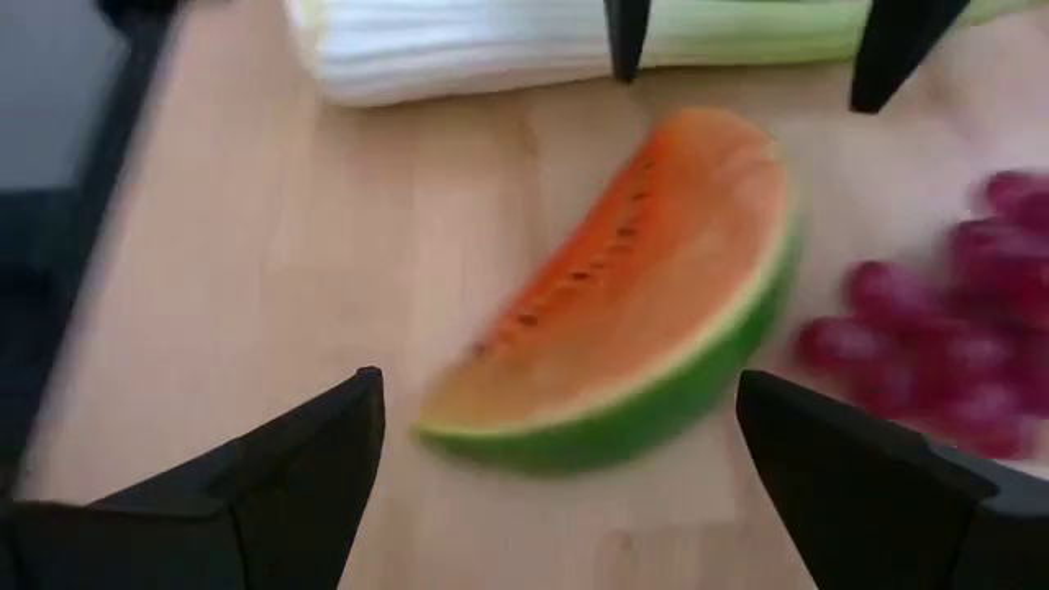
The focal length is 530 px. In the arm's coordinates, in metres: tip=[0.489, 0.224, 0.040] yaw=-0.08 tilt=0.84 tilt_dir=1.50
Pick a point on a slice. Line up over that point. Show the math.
Slice: at (631, 312)
Where the gripper would land: (567, 410)
Gap right in the picture ≈ 0.017 m
Gap up in the picture ≈ 0.025 m
Picture right, in the arm's axes = (cos(yaw), sin(yaw)) = (cos(-0.08), sin(-0.08)) = (0.997, -0.080)
Picture up, in the arm's axes = (-sin(yaw), cos(yaw)) = (0.080, 0.997)
Move = gap right × picture right + gap up × picture up = 0.017 × (0.997, -0.080) + 0.025 × (0.080, 0.997) = (0.019, 0.024) m
New position = tip + move = (0.489, 0.224) + (0.019, 0.024) = (0.508, 0.248) m
Distance to move = √(0.019² + 0.024²) = 0.031 m
Lined up before moving (within 0.02 m)? 0.031 ≥ 0.02, so no
